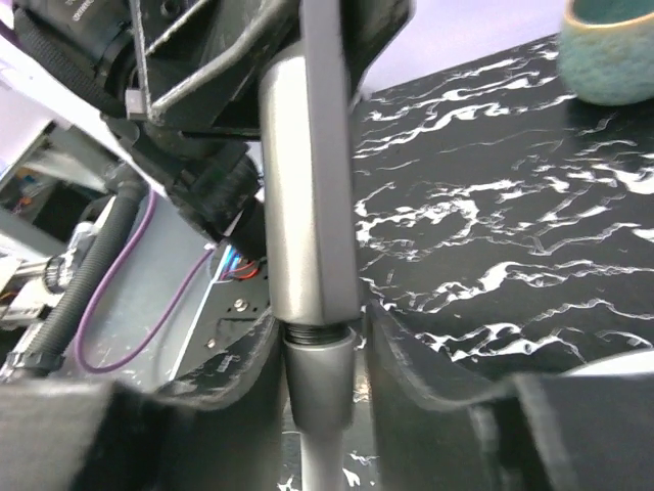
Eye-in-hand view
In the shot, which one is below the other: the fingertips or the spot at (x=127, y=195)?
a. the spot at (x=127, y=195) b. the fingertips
b. the fingertips
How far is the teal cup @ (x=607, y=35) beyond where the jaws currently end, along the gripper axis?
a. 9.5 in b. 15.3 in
a. 9.5 in
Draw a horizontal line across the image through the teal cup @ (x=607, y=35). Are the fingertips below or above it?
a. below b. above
a. below
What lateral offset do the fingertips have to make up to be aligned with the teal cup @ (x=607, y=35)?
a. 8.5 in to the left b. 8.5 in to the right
b. 8.5 in to the right
